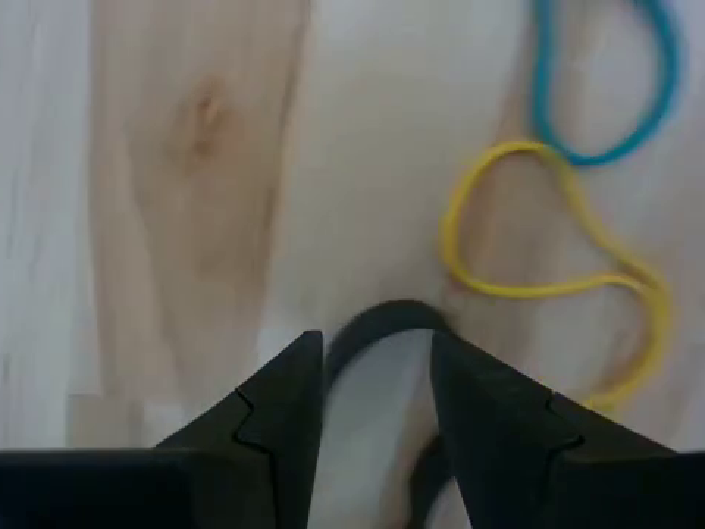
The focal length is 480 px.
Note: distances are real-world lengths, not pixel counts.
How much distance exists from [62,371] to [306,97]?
0.285 feet

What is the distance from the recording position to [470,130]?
0.110 metres

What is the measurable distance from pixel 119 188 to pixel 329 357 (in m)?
0.064

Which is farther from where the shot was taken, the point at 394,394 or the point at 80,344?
the point at 394,394

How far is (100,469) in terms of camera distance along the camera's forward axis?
3.4 centimetres

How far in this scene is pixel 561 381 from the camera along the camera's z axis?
140 mm

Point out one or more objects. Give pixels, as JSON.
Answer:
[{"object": "yellow band", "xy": [552, 257]}, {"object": "black band", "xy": [379, 318]}]

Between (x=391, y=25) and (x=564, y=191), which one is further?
(x=564, y=191)

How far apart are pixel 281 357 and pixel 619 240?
0.095m

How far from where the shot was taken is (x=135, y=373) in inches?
4.55

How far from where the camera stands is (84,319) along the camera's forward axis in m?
0.109

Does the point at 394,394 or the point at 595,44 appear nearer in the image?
the point at 595,44

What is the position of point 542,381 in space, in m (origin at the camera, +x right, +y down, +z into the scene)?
(0.055, 0.034, 0.139)

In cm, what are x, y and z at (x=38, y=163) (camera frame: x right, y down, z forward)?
(-6.5, -2.1, 9.6)

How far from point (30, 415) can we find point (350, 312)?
0.275ft

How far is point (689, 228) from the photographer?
0.130 m

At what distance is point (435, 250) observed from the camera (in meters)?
0.119

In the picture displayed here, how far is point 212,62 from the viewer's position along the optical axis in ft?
0.314
